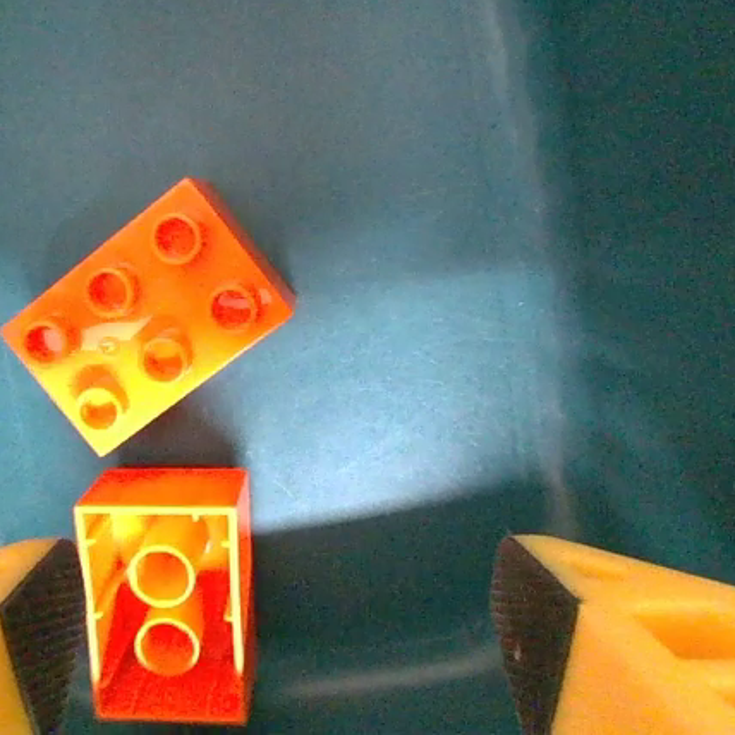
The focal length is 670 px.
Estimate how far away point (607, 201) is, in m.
0.115
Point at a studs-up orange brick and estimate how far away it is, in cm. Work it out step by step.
Position in the image: (146, 328)
Opposite edges: (95, 251), (202, 383)
Apparent size = √((202 - 95)² + (383 - 251)²) = 170 px
Actual size ≈ 3.1 cm
Depth = focal length · actual size / apparent size = 670 · 3.1 / 170 = 12.2 cm
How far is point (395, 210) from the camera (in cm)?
13.5
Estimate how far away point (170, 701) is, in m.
0.136
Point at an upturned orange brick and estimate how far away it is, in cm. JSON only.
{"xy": [164, 615], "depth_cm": 13.3}
